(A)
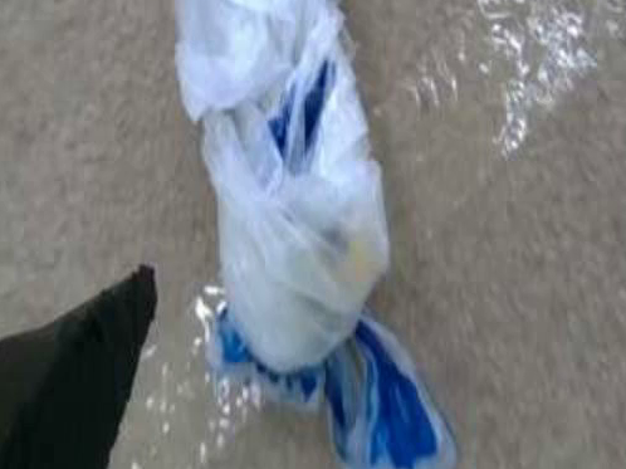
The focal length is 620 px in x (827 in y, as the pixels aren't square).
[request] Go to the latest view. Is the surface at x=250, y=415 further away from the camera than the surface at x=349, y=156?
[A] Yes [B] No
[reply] A
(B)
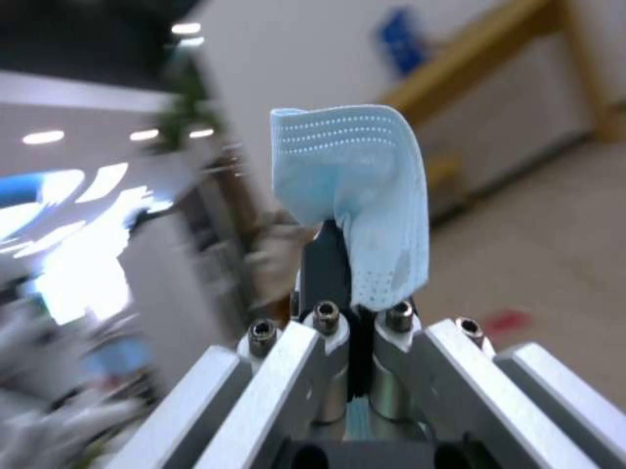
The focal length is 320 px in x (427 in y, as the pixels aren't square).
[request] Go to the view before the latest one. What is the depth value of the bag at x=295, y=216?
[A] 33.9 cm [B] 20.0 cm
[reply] B
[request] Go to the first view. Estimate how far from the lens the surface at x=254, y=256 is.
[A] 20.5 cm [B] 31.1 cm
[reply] A
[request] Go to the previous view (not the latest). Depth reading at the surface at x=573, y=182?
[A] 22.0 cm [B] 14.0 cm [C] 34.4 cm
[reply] A
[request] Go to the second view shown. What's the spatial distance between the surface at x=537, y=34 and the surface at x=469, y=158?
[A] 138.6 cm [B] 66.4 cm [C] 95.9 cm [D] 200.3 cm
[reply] B
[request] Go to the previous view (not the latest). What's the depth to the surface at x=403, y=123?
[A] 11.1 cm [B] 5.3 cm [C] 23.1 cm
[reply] C
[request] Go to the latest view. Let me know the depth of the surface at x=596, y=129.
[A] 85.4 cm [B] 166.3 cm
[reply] B
